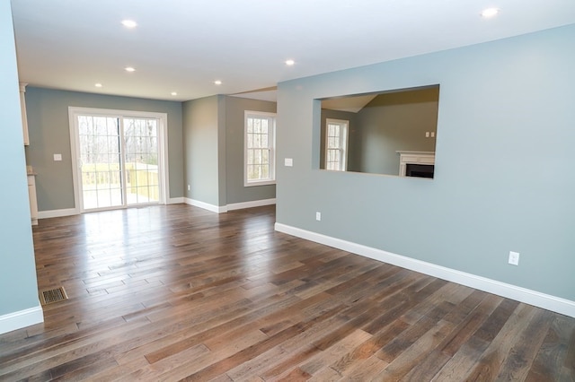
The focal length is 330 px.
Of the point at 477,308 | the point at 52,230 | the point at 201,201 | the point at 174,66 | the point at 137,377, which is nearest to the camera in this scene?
the point at 137,377

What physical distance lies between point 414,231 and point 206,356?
105 inches

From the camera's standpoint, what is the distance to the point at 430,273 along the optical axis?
147 inches

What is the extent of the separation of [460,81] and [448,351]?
100 inches

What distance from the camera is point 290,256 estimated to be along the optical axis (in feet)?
14.1

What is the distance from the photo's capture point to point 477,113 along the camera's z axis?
328 cm

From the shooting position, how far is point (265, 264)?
4.04 m

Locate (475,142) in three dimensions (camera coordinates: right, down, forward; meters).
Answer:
(1.89, -0.49, 3.31)

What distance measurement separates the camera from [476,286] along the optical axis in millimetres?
3396

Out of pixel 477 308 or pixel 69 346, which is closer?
pixel 69 346

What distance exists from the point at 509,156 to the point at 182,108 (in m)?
6.81

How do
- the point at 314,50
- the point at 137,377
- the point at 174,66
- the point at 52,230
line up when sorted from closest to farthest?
the point at 137,377, the point at 314,50, the point at 174,66, the point at 52,230

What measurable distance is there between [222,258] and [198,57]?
2.45 metres

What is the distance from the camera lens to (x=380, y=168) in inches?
321

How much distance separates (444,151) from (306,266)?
6.60 ft

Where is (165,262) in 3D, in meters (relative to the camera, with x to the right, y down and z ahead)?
(-1.49, 0.87, 4.05)

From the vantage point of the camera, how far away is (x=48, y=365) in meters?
2.13

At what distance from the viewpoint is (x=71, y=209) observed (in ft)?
21.9

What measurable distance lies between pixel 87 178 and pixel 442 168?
6.68 metres

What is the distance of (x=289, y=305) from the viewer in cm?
301

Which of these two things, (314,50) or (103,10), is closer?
(103,10)

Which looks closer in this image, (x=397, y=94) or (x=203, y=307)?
(x=203, y=307)

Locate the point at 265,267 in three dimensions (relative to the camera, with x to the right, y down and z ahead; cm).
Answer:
(-26, 91, 392)
